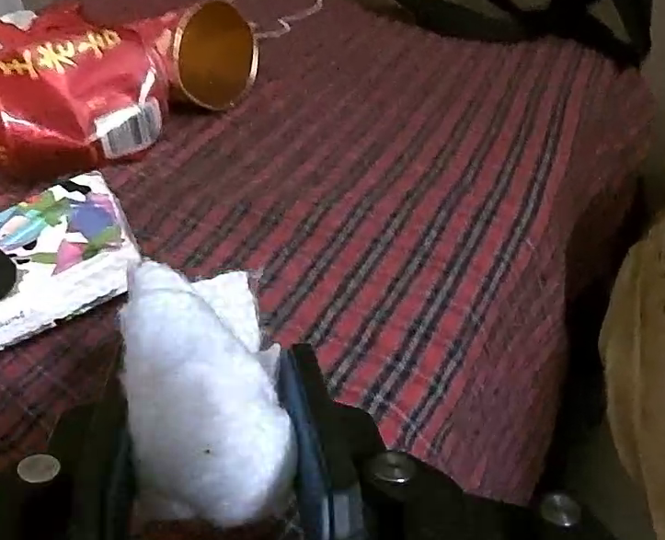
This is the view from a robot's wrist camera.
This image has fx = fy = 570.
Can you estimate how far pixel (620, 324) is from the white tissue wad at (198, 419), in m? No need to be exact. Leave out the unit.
0.26

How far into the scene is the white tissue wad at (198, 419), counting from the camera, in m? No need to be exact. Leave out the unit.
0.09

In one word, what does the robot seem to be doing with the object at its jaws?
Grasping

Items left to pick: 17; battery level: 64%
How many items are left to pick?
There are 17 items left to pick.

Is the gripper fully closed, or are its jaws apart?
Open, jaws apart

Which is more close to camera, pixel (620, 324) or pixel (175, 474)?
pixel (175, 474)

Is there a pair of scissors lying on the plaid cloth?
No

